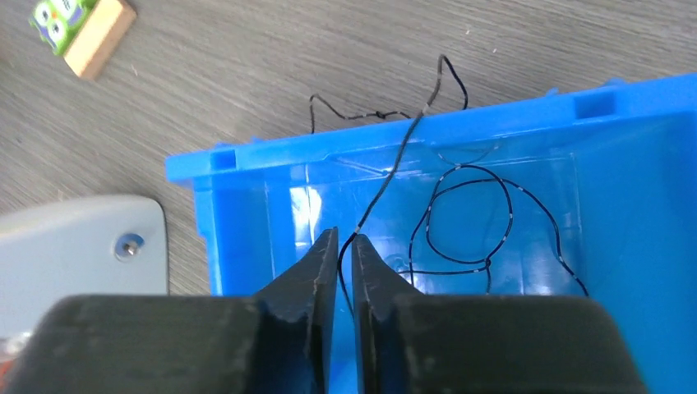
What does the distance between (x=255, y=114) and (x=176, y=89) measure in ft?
0.261

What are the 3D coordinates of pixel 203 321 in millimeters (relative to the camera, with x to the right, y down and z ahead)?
(-14, 12, 33)

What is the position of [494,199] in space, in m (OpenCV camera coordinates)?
(0.089, 0.000, 0.220)

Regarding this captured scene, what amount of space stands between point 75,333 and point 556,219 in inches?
9.09

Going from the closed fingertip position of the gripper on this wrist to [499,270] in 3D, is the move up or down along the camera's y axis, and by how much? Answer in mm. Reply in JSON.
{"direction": "down", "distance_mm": 28}

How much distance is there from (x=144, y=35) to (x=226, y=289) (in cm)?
23.5

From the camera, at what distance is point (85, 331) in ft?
0.106

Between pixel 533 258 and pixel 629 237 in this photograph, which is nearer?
pixel 629 237

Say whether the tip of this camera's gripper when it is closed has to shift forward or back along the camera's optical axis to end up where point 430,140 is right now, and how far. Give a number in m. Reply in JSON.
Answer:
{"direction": "back", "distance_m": 0.025}

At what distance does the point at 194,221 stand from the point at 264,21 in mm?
167

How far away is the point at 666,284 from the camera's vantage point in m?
0.125

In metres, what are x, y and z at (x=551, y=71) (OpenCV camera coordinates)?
(0.120, -0.076, 0.211)

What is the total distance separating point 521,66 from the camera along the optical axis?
0.216 m

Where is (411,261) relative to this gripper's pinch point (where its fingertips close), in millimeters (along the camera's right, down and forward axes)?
(43, 25, 87)

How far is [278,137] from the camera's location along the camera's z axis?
266mm

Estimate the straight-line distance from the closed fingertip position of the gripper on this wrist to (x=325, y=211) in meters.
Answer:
0.105

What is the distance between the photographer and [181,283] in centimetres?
29.6

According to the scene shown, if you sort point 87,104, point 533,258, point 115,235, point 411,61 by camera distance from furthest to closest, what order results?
point 87,104
point 115,235
point 411,61
point 533,258

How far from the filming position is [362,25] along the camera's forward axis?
0.805 ft

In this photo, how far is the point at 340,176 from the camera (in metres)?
0.243

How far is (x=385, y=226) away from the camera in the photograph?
0.241m

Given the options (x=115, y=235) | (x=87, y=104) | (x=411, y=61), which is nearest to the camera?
(x=411, y=61)

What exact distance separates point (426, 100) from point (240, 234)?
15.1cm

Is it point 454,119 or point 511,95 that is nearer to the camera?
point 454,119

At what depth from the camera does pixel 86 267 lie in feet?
0.788

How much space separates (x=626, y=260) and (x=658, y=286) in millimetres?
24

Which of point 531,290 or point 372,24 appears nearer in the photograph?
point 531,290
